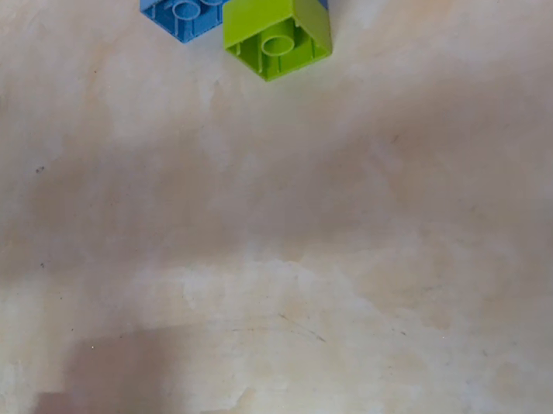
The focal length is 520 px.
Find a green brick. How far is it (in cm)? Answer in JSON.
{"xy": [274, 20], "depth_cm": 19.1}
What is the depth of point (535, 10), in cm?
16.7
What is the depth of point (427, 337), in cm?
16.8
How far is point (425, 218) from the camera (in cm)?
17.6
